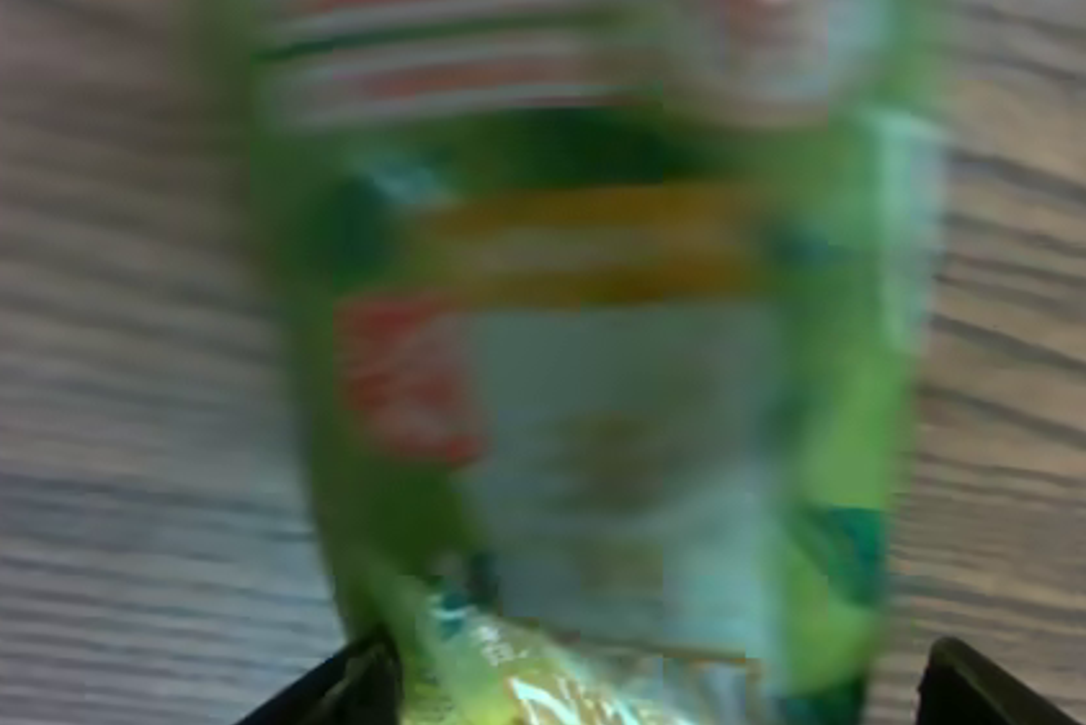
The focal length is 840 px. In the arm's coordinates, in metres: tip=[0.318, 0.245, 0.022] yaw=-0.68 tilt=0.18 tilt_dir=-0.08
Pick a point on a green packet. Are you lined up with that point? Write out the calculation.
Green packet: pixel (586, 109)
Going straight down, the gripper lands at: (641, 624)
Error right in the image ≈ -0.004 m
Error up in the image ≈ 0.061 m
Image right, in the arm's axes = (cos(yaw), sin(yaw)) = (cos(-0.68), sin(-0.68)) = (0.778, -0.629)
Image up, in the arm's axes = (-sin(yaw), cos(yaw)) = (0.629, 0.778)
Move = error right · image right + error up · image up = -0.004 · (0.778, -0.629) + 0.061 · (0.629, 0.778) = (0.035, 0.050) m
Target = tip + move = (0.318, 0.245) + (0.035, 0.050) = (0.353, 0.295) m
Distance to move = √(0.035² + 0.050²) = 0.061 m
Lined up (within 0.02 m)? 0.061 ≥ 0.02, so no
